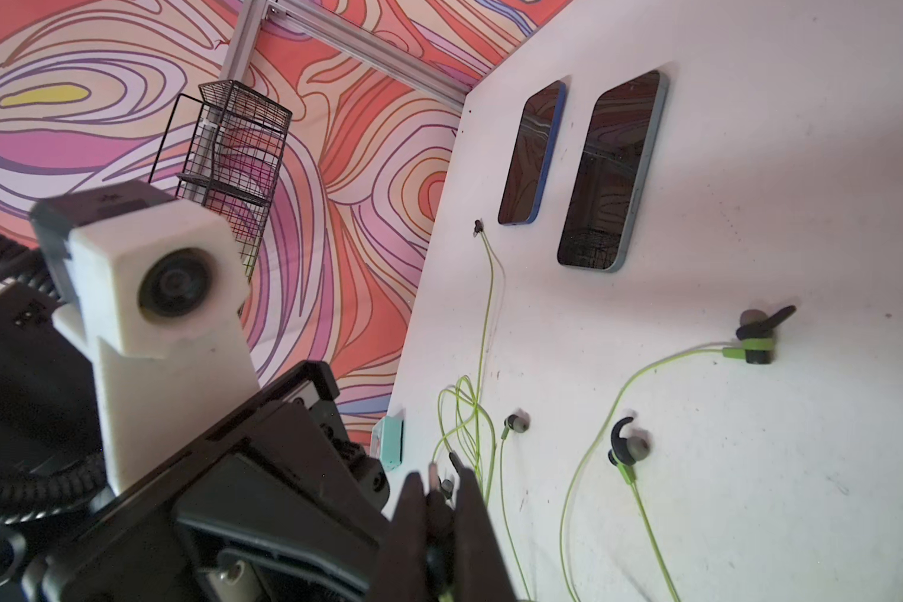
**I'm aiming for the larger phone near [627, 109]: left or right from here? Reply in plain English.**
The lateral correction needed for the larger phone near [627, 109] is to the right.

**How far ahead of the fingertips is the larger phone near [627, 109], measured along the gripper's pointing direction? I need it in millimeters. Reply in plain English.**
The forward offset of the larger phone near [627, 109] from the gripper's fingertips along the approach axis is 282 millimeters.

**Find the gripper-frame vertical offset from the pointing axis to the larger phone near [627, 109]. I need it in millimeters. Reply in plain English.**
The gripper's vertical error to the larger phone near [627, 109], expressed in its own frame, is 50 millimeters up.

